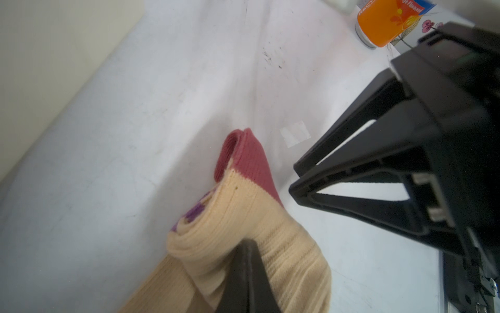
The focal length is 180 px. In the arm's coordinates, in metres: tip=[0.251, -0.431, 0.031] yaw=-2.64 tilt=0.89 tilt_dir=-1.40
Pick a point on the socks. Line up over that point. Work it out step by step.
Socks: at (244, 205)
Going straight down, the gripper lands at: (233, 248)
Gap right in the picture ≈ -0.009 m (measured parallel to the ground, though from here the point appears right of the landing spot)
Gap up in the picture ≈ 0.022 m
Picture right, in the arm's axes = (cos(yaw), sin(yaw)) = (cos(-2.64), sin(-2.64)) = (-0.877, -0.481)
Picture up, in the arm's axes = (-sin(yaw), cos(yaw)) = (0.481, -0.877)
Move = gap right × picture right + gap up × picture up = -0.009 × (-0.877, -0.481) + 0.022 × (0.481, -0.877) = (0.018, -0.015) m
Goal = tip + move = (0.251, -0.431) + (0.018, -0.015) = (0.269, -0.446) m
Length of the move = √(0.018² + (-0.015)²) = 0.023 m
Lined up before moving (within 0.02 m)? 0.023 ≥ 0.02, so no
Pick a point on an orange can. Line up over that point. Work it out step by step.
Orange can: at (384, 21)
Going straight down, the gripper lands at: (233, 248)
Gap right in the picture ≈ 0.206 m
Gap up in the picture ≈ 0.261 m
Picture right, in the arm's axes = (cos(yaw), sin(yaw)) = (cos(-2.64), sin(-2.64)) = (-0.877, -0.481)
Picture up, in the arm's axes = (-sin(yaw), cos(yaw)) = (0.481, -0.877)
Move = gap right × picture right + gap up × picture up = 0.206 × (-0.877, -0.481) + 0.261 × (0.481, -0.877) = (-0.055, -0.328) m
Goal = tip + move = (0.251, -0.431) + (-0.055, -0.328) = (0.196, -0.759) m
Length of the move = √((-0.055)² + (-0.328)²) = 0.333 m
Lined up before moving (within 0.02 m)? 0.333 ≥ 0.02, so no
